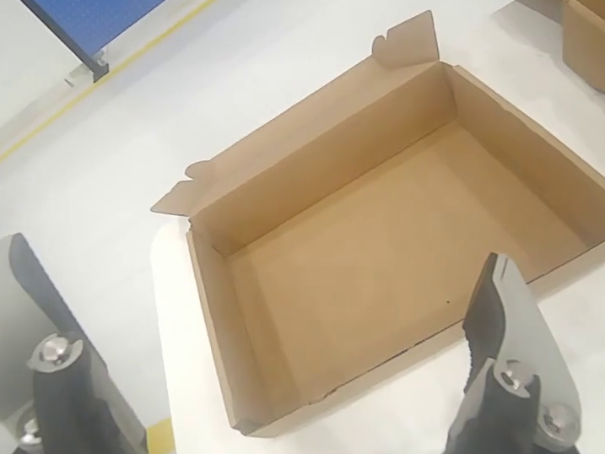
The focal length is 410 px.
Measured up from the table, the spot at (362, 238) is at 0.0cm.
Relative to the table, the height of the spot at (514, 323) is 24.0cm.
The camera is 34.5cm above the table.
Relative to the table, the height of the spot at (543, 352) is 23.9cm.
